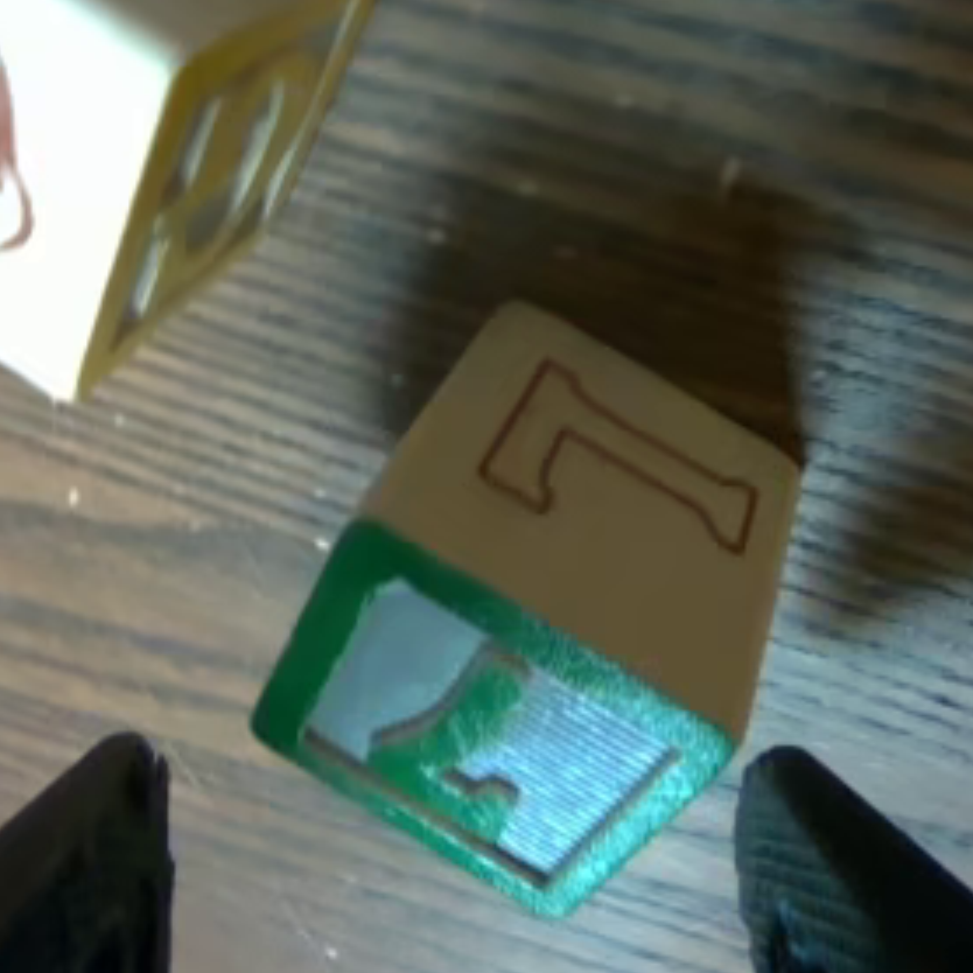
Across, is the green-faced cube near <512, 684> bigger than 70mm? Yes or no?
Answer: no
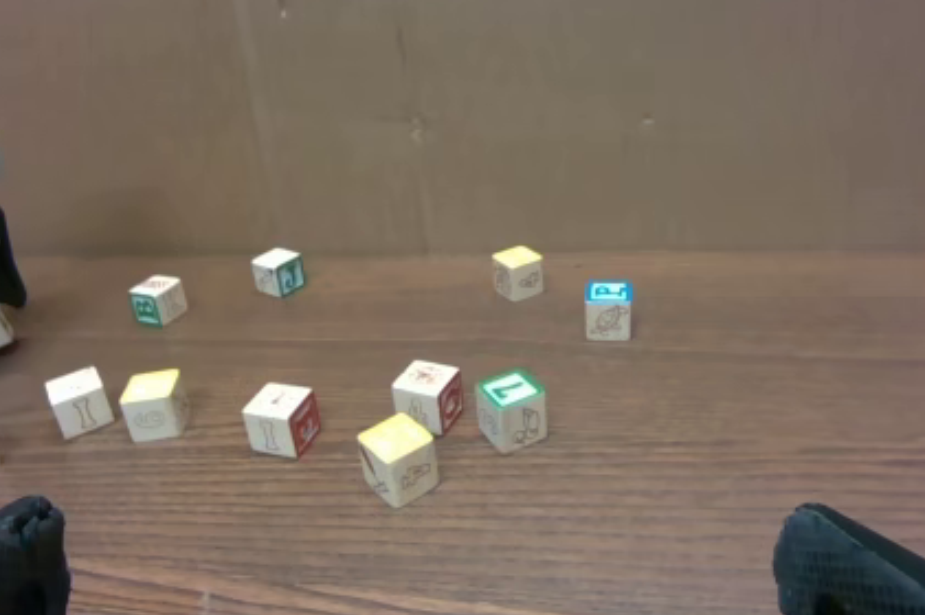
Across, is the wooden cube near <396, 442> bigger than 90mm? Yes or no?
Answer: no
